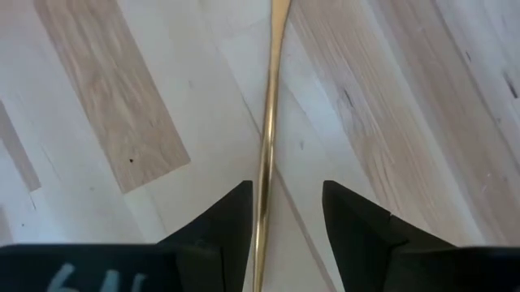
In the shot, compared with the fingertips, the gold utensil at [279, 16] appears higher.
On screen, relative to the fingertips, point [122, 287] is lower.
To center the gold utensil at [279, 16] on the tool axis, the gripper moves 0.2 cm left and 7.3 cm up.
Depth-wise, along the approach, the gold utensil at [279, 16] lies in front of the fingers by 6.2 cm.
